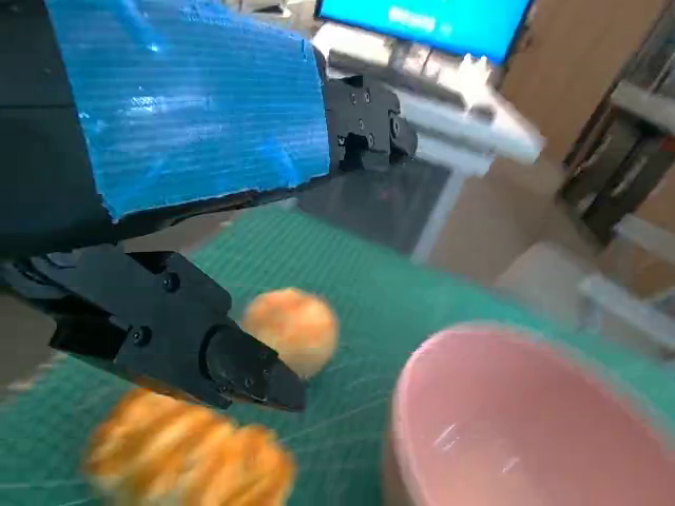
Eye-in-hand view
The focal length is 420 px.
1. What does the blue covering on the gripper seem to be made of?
Adhesive tape
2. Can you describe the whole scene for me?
A black gripper with blue tape on it reaches over a green surface holding two golden bread-like items and a pink, open-topped container. Behind it is a blurry room with a bright blue screen on a white desk.
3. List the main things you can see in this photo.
Black gripper, two bread-like items, pink container, green mat, lit screen
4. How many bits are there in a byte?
Eight
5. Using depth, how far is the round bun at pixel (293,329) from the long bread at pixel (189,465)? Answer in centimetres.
12
